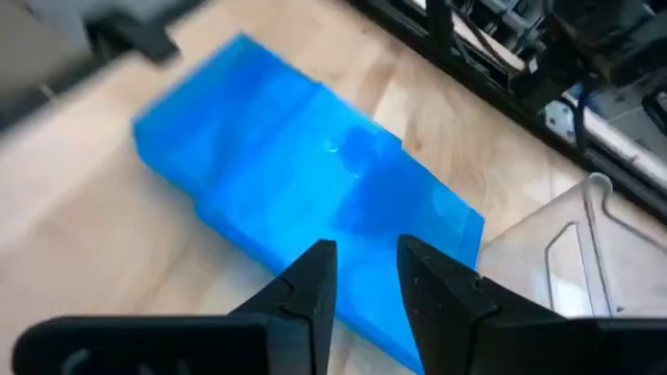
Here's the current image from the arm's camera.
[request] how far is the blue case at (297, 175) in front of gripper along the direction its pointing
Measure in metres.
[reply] 0.107 m
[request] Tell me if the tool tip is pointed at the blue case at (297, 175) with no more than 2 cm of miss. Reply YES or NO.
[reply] NO
